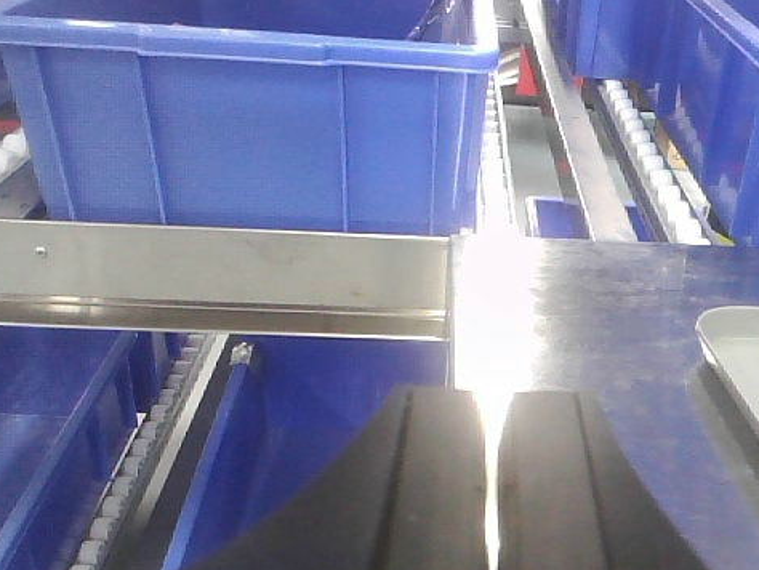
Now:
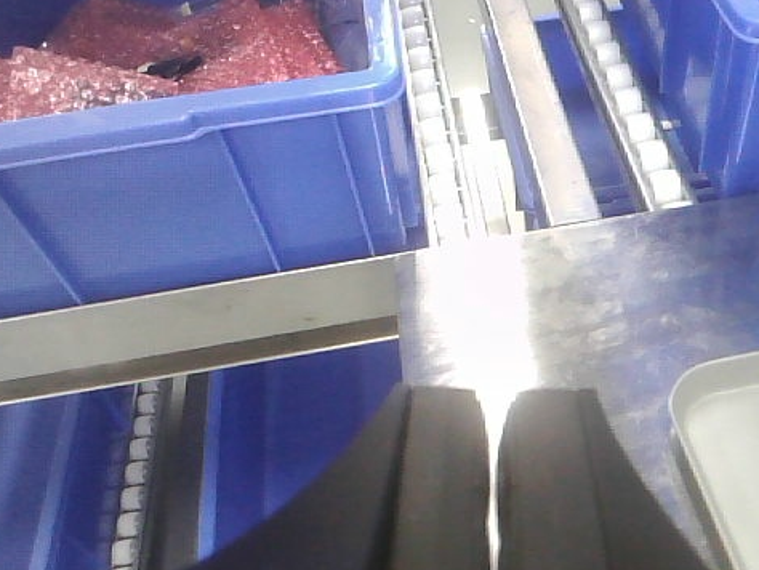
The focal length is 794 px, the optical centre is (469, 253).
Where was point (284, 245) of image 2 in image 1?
[357, 208]
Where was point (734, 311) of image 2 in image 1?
[757, 303]
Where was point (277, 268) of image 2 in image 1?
[345, 228]
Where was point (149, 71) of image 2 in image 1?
hidden
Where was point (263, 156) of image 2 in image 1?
[370, 102]
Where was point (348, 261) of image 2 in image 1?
[408, 236]
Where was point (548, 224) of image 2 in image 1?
[590, 239]
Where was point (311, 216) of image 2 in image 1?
[390, 179]
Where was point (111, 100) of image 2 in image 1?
hidden
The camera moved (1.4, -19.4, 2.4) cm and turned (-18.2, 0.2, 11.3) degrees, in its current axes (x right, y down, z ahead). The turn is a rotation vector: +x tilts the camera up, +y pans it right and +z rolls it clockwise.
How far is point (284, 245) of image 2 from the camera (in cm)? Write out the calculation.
Match in image 1: (357, 208)
Lens distortion: small
Without the rotation = (357, 208) rotated by (18.2, -0.2, -11.3) degrees = (313, -31)
Disparity in y = -31 - 245 = -276 px
Pixels from centre = -31 - 253 = -284 px
Depth = (focal length × move down - pixels from centre × move ahead) / disparity = (794 × (-19.4) - (-284) × 2.4) / (-276) = (-15403.6 - (-681.6)) / (-276) = -14722 / (-276) = 53.3 cm
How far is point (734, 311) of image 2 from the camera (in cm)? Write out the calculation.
Match in image 1: (757, 303)
Lens distortion: small
Without the rotation = (757, 303) rotated by (18.2, -0.2, -11.3) degrees = (745, -13)
Disparity in y = -13 - 311 = -324 px
Pixels from centre = -13 - 253 = -266 px
Depth = (focal length × move down - pixels from centre × move ahead) / disparity = (794 × (-19.4) - (-266) × 2.4) / (-324) = (-15403.6 - (-638.4)) / (-324) = -14765.2 / (-324) = 45.6 cm
